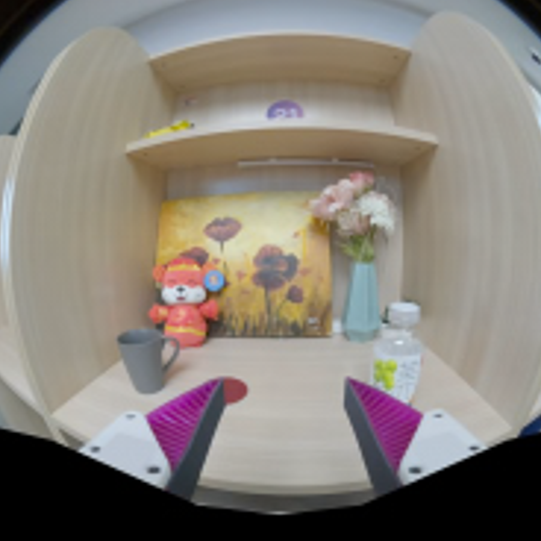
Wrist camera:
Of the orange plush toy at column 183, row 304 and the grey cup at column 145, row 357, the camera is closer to the grey cup.
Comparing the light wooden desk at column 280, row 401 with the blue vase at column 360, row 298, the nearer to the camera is the light wooden desk.
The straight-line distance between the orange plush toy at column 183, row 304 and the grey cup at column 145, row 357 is 0.238 m.
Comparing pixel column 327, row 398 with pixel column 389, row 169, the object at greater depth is pixel column 389, row 169.
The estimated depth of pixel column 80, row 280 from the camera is 0.398 m.
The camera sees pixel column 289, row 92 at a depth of 0.698 m.
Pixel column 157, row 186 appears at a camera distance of 0.702 m.
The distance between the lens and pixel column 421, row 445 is 0.066 m.
